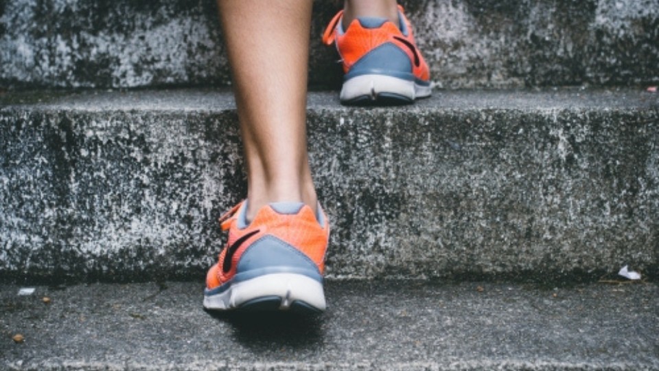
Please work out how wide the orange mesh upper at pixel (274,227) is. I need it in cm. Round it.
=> 10 cm
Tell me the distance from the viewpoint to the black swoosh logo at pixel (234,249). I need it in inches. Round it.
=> 35 in
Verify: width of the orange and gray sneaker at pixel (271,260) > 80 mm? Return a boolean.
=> True
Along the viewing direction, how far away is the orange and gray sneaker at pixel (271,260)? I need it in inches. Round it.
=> 33 in
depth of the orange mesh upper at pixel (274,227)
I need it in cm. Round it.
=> 87 cm
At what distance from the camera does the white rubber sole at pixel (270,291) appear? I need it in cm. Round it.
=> 84 cm
